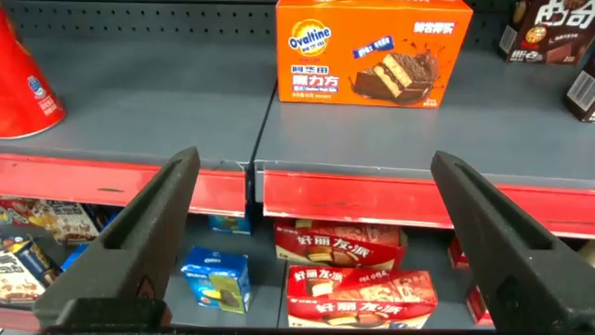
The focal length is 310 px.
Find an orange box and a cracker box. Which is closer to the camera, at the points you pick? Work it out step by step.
Orange box: at (368, 51), depth ≈ 28.2 cm
Cracker box: at (339, 297), depth ≈ 45.5 cm
Comparison: 28.2 < 45.5
Closer to the camera: orange box
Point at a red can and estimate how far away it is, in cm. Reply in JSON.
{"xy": [32, 110], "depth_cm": 28.3}
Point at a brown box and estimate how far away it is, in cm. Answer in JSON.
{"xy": [548, 33], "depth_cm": 37.5}
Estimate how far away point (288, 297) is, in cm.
45.3
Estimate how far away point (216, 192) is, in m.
0.259
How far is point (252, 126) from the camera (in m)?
0.299
